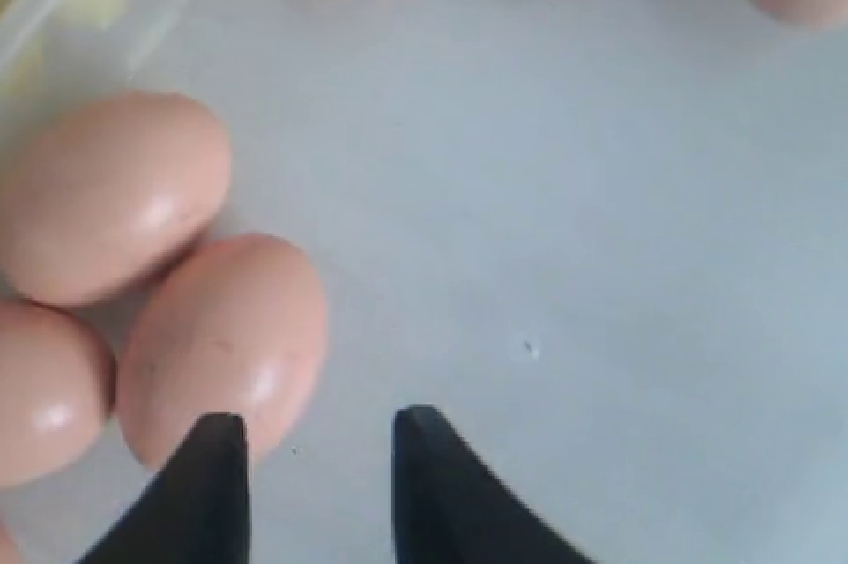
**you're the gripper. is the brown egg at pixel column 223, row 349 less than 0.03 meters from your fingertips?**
no

